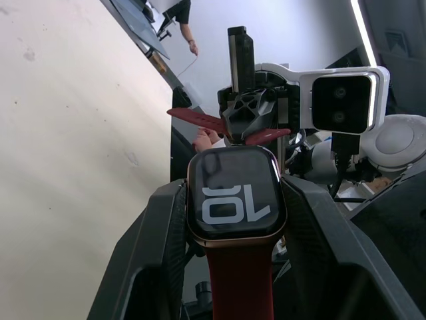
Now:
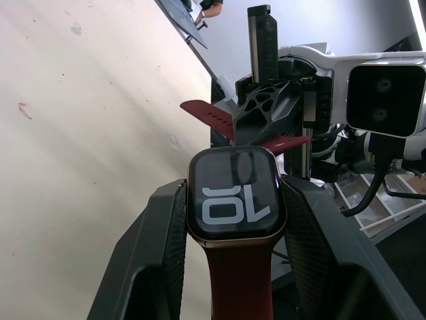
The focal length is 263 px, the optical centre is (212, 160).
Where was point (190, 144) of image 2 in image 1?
[149, 160]
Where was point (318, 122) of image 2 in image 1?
moved
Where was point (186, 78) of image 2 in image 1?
[146, 94]
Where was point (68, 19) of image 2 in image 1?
[20, 43]
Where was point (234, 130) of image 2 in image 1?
moved
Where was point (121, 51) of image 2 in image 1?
[77, 72]
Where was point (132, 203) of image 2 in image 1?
[89, 224]
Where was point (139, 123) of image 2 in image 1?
[96, 144]
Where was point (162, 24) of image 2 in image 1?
[121, 41]
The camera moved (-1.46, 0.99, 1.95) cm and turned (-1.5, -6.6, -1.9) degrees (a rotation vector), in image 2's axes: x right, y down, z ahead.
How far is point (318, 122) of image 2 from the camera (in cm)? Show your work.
Match in image 1: it moved, so can't triangulate
Depth ~ 16.8 cm
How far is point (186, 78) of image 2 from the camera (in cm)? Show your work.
Match in image 1: (146, 94)
Lens distortion: small
With the camera's turn undone = (146, 94) rotated by (1.5, 6.6, 1.9) degrees = (179, 86)
Parallax in y = 86 - 78 = 8 px, too small to triangulate
Depth ~ 45.8 cm
